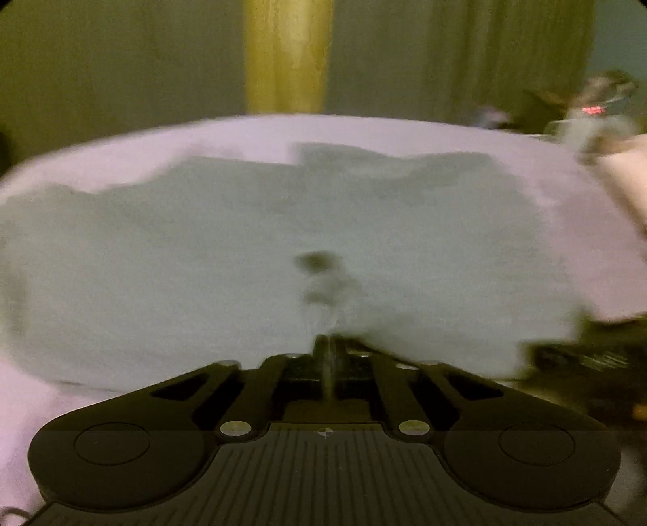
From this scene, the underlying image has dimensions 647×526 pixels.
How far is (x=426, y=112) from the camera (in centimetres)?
106.3

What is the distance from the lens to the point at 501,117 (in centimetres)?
85.9

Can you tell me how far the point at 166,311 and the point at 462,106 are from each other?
1.276m

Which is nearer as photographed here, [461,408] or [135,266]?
[461,408]

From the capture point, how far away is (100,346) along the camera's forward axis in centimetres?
17.4

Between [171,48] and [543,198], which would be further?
[171,48]

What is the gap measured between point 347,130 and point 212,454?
1.420 feet

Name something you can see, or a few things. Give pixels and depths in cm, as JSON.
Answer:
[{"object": "yellow post", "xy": [287, 57], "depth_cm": 83.1}, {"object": "pink blanket", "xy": [364, 134], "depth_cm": 40.3}]

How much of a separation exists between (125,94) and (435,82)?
3.799 feet

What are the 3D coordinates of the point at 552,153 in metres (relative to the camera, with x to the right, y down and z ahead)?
(0.464, -0.244, 0.455)

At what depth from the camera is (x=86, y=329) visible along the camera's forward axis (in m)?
0.179

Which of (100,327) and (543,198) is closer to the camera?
(100,327)

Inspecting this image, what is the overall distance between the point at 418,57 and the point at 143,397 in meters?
1.222

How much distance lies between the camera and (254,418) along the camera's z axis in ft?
0.216

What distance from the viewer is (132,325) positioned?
0.613 feet

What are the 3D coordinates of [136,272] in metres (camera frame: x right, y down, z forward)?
(-0.152, -0.001, 0.213)

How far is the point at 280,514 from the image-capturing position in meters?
0.039

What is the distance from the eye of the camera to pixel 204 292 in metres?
0.209
